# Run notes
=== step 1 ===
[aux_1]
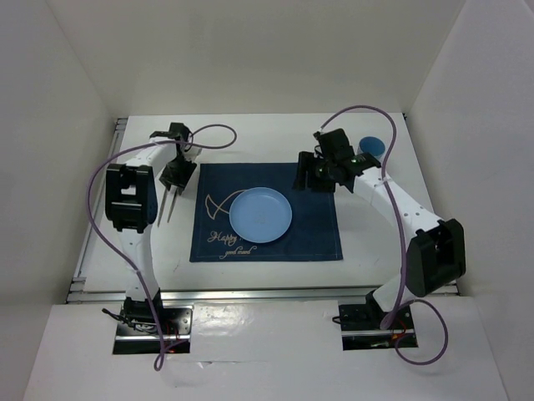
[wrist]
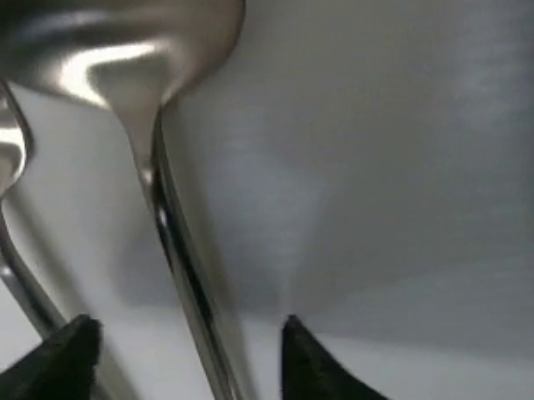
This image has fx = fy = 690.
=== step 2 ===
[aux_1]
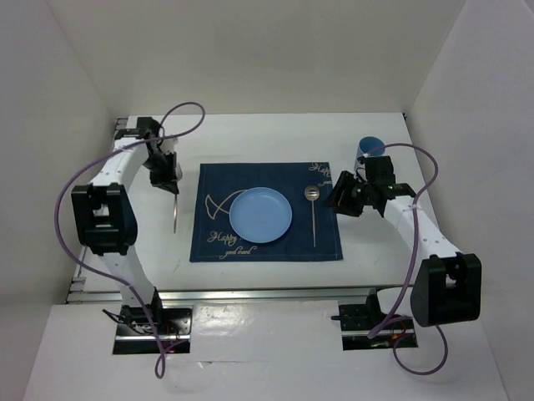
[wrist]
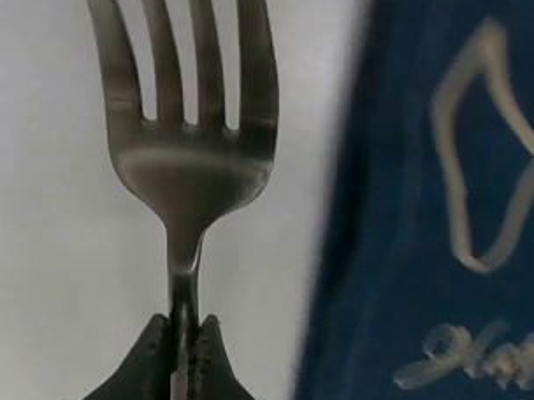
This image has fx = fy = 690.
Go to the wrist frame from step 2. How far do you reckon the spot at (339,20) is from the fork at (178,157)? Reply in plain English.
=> The spot at (339,20) and the fork at (178,157) sit about 7.3 centimeters from each other.
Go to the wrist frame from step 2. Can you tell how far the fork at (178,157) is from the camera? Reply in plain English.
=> Measured from the camera, the fork at (178,157) is 14.1 centimeters away.
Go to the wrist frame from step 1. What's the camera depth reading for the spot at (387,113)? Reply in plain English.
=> Along the camera's viewing axis, the spot at (387,113) is 11.5 centimeters out.
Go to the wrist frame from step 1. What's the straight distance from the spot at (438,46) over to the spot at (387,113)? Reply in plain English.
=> The actual distance between the spot at (438,46) and the spot at (387,113) is close to 1.4 centimeters.
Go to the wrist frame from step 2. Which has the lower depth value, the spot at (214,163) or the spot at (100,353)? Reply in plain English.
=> Of the spot at (214,163) and the spot at (100,353), the shallower in depth is the spot at (214,163).
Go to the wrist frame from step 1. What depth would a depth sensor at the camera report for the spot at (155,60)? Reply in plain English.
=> From the look of it, the spot at (155,60) is 10.9 centimeters from the camera.
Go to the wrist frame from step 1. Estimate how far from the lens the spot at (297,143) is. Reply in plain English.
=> In camera coordinates, the spot at (297,143) has a depth of 12.1 centimeters.
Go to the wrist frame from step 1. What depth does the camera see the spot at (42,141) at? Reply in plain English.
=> The camera sees the spot at (42,141) at a depth of 12.9 centimeters.
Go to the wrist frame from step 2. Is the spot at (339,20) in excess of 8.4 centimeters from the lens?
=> Yep
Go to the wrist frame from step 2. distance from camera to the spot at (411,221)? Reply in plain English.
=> Relative to the camera, the spot at (411,221) sits at a depth of 23.9 centimeters.
